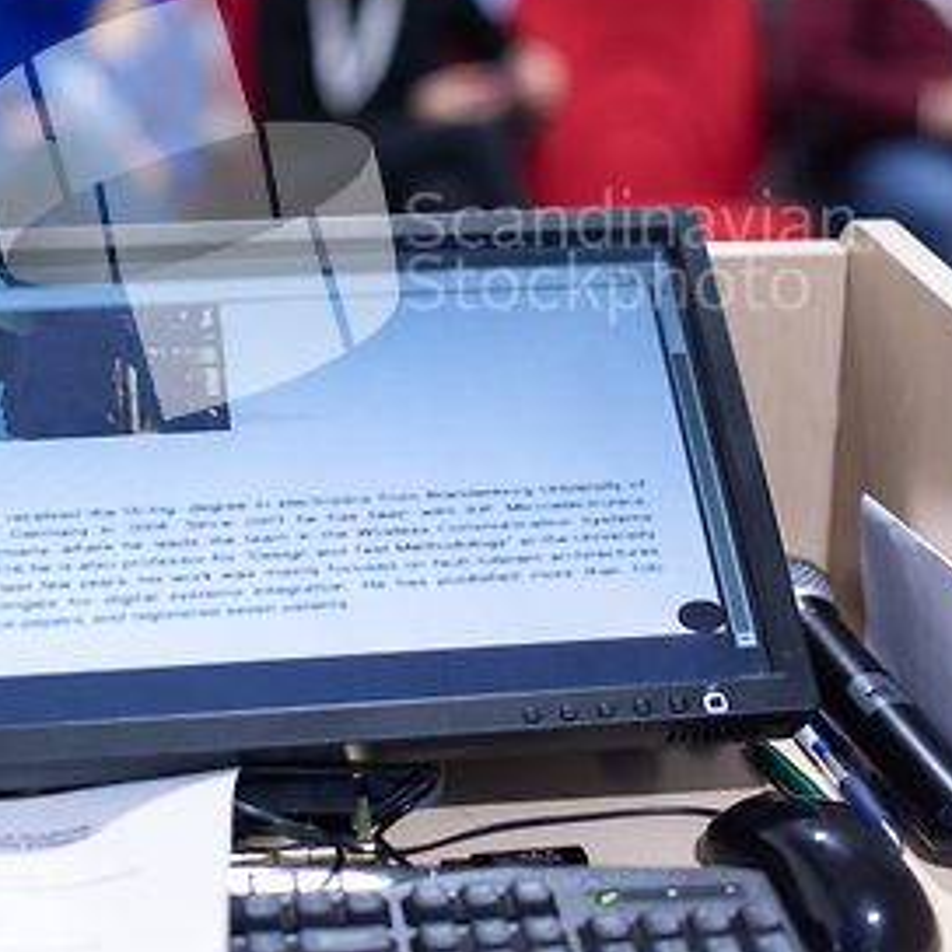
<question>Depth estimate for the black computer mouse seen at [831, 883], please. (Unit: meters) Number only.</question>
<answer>0.956</answer>
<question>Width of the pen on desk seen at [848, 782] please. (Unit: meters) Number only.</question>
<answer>0.011</answer>
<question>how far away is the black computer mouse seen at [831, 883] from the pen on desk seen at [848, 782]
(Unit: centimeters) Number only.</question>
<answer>8.5</answer>
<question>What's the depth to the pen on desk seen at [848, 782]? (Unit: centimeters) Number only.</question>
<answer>103.5</answer>
